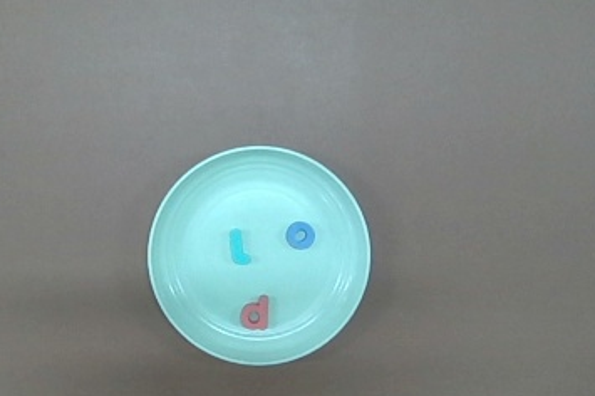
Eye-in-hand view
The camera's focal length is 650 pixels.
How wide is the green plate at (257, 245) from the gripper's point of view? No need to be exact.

In reality, the green plate at (257, 245) is 0.20 m wide.

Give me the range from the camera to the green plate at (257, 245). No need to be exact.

The green plate at (257, 245) sits 0.59 m from the camera.

